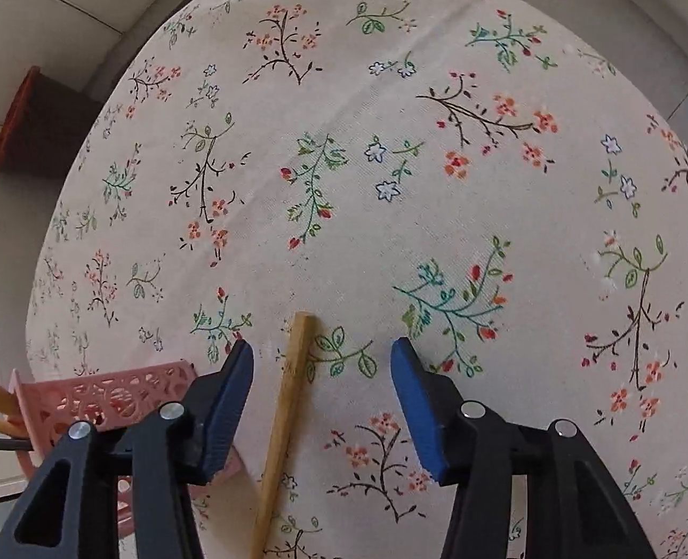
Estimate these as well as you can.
Input: If I'm looking through this camera, how far away is the spot at pixel 525,115?
Output: 11 cm
Input: If I'm looking through this camera, how far away is the spot at pixel 583,198?
Output: 10 cm
Input: If I'm looking through this camera, how far away is the spot at pixel 248,1?
Output: 14 cm
Input: If I'm looking through this camera, how far away is the spot at pixel 596,356?
Output: 10 cm
Input: If I'm looking through this camera, how far away is the spot at pixel 552,189?
Output: 10 cm
